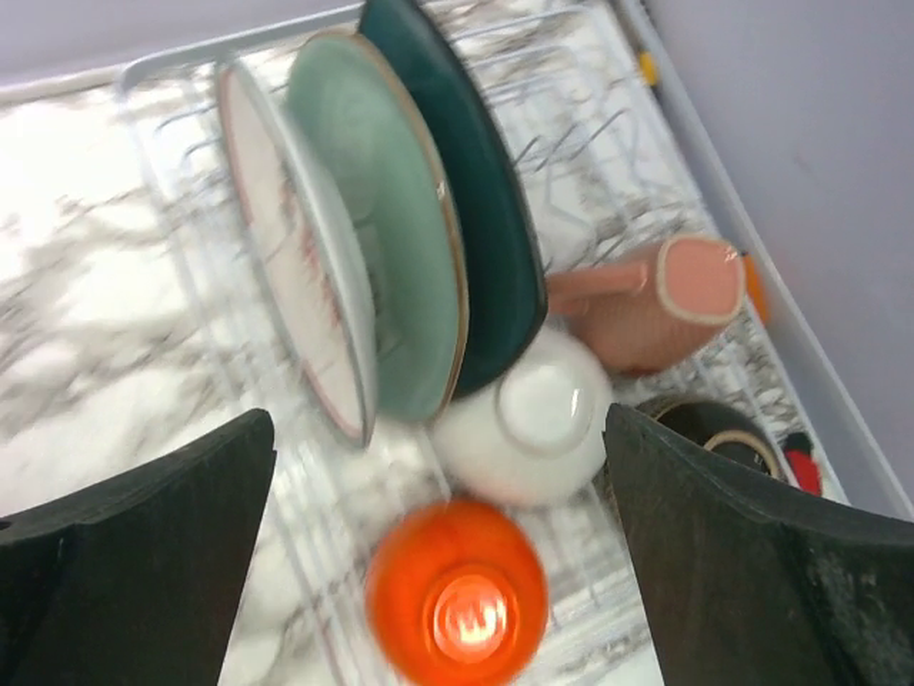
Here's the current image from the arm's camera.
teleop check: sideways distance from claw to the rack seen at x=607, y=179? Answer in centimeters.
Right by 12.7 centimeters.
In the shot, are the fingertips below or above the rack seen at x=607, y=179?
Below.
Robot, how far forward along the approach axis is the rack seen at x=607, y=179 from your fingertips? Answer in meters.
0.312 meters.
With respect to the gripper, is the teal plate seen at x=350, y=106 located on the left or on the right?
Left.
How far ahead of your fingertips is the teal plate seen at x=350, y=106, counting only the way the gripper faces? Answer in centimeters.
17.1 centimeters.
